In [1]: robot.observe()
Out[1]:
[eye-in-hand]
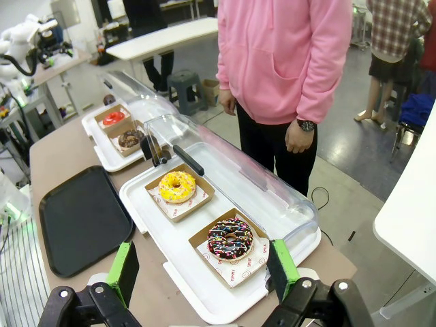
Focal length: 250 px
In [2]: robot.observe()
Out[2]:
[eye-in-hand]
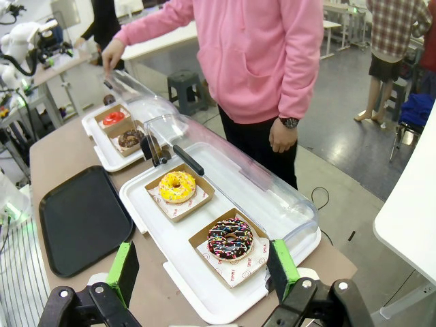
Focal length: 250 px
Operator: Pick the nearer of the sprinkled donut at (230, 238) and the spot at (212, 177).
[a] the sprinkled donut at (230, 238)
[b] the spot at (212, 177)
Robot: a
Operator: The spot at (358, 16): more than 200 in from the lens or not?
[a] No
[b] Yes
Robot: a
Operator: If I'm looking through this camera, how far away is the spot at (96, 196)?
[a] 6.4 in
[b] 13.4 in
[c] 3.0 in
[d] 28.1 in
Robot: d
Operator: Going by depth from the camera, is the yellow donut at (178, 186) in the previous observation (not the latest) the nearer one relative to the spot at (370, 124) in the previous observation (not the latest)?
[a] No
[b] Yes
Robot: b
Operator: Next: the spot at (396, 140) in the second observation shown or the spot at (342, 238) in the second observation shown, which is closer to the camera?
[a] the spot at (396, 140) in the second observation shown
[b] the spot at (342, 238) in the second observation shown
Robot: b
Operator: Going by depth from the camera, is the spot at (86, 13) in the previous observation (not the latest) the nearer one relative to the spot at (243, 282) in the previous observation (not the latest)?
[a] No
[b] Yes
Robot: a
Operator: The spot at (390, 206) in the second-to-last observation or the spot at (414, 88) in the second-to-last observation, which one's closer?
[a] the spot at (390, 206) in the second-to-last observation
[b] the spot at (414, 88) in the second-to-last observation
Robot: a
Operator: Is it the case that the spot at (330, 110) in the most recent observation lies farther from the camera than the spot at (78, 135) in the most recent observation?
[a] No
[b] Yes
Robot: b
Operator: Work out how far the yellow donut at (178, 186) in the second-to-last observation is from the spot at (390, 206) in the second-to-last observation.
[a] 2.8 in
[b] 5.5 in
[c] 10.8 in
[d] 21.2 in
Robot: d
